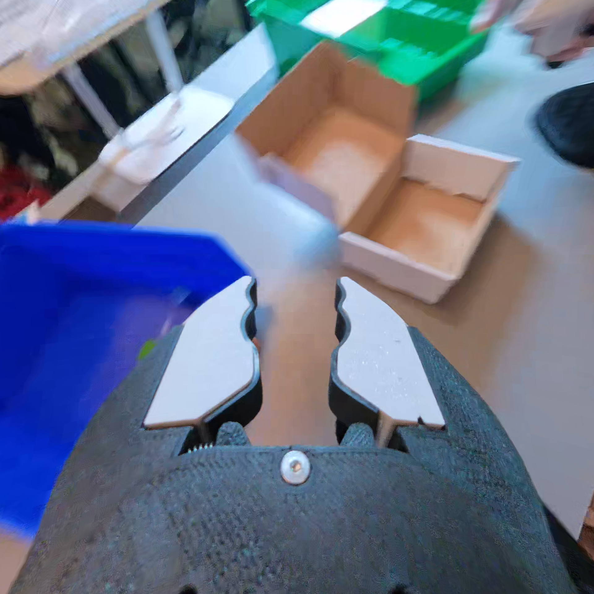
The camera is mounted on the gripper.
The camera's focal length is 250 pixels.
Q: More than 20 inches between the camera and the surface at (152, 265)?
A: no
Q: More than 7 inches between the camera and the surface at (237, 204)?
A: yes
Q: More than 20 inches between the camera and the surface at (8, 83)?
A: no
Q: More than 1 inch between the camera and the surface at (247, 416)?
A: yes
Q: More than 4 inches between the camera and the surface at (149, 418)?
A: no
Q: More than 5 inches between the camera and the surface at (23, 437)?
A: yes
Q: Depth estimate for the surface at (443, 529), please. (in inches)
A: roughly 1.7 inches
Q: How much distance lies between the surface at (23, 437) and the surface at (149, 418), point to point? (in inches)
A: roughly 12.5 inches
